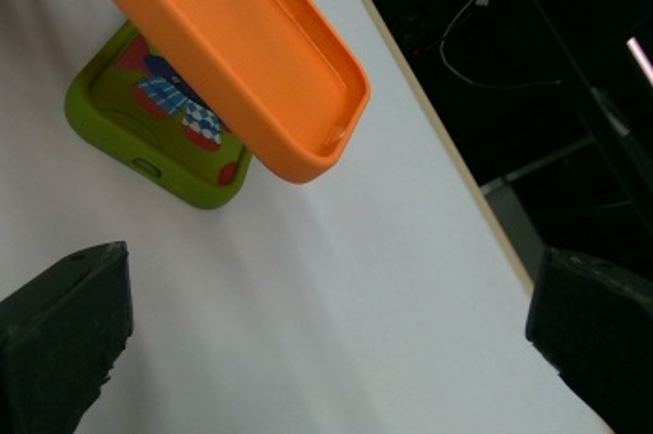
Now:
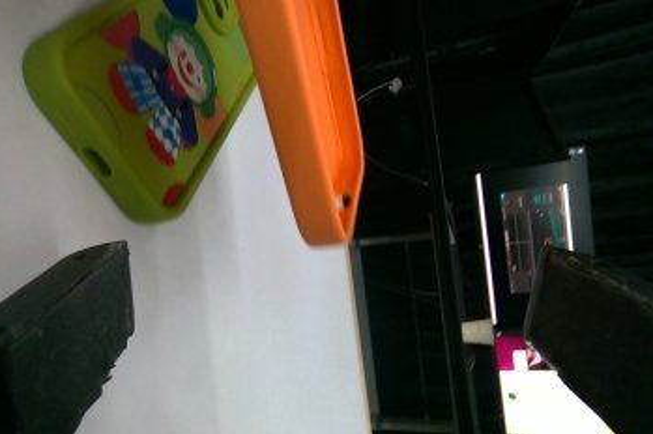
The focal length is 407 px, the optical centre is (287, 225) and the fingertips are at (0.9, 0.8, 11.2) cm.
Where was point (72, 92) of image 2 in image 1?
[102, 118]
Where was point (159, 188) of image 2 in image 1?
[211, 172]
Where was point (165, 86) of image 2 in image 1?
[189, 86]
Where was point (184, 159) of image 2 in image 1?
[229, 141]
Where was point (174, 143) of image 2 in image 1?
[213, 129]
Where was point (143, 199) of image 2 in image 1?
[198, 186]
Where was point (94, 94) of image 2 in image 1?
[124, 113]
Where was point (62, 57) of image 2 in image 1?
[86, 93]
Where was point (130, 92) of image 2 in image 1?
[156, 101]
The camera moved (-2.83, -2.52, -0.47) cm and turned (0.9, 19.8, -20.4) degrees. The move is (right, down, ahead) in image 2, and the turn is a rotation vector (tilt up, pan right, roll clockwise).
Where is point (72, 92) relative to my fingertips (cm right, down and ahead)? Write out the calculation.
Match in image 1: (102, 118)
Lens distortion: small
Corrected for the turn = (102, 118) rotated by (-0.9, -19.8, 20.4) degrees = (-36, 0)
Disparity in x = -36 − 72 = -108 px
Pixels from centre = -36 − 287 = -323 px
Depth = (focal length × move right − pixels from centre × move ahead) / disparity = (407 × (-2.83) − (-323) × (-0.47)) / (-108) = (-1151.81 − 151.81) / (-108) = -1303.62 / (-108) = 12.1 cm
Right of the camera = (x − centre x) × depth / focal length = (72 − 287) × 12.1 / 407 = -6.4 cm
Down from the camera = (y − centre y) × depth / focal length = (92 − 225) × 12.1 / 407 = -4.0 cm
Offset = (right, down, depth) − fingertips = (-6.4, -4.0, 12.1) − (0.9, 0.8, 11.2) = (-7.3, -4.8, 0.9) cm
Is that point where the fingertips would close? no
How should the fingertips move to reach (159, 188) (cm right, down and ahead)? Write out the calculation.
Match in image 1: (211, 172)
Lens distortion: small
Corrected for the turn = (211, 172) rotated by (-0.9, -19.8, 20.4) degrees = (79, 119)
Disparity in x = 79 − 159 = -80 px
Pixels from centre = 79 − 287 = -208 px
Depth = (focal length × move right − pixels from centre × move ahead) / disparity = (407 × (-2.83) − (-208) × (-0.47)) / (-80) = (-1151.81 − 97.76) / (-80) = -1249.57 / (-80) = 15.6 cm
Right of the camera = (x − centre x) × depth / focal length = (159 − 287) × 15.6 / 407 = -4.9 cm
Down from the camera = (y − centre y) × depth / focal length = (188 − 225) × 15.6 / 407 = -1.4 cm
Offset = (right, down, depth) − fingertips = (-4.9, -1.4, 15.6) − (0.9, 0.8, 11.2) = (-5.8, -2.2, 4.4) cm
Is that point where the fingertips would close? no
